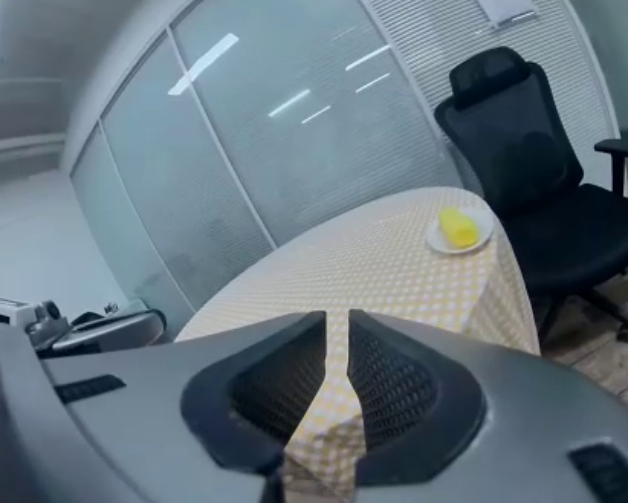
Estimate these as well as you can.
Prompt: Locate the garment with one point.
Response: not in view

